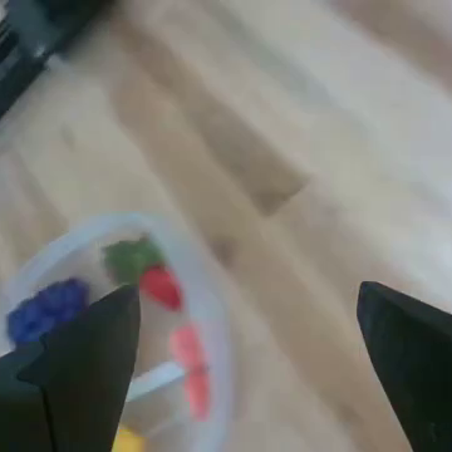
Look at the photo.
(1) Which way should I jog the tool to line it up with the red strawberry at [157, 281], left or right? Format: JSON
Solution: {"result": "left"}
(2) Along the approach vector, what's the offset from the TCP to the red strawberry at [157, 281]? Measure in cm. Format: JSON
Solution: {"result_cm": 15.6}
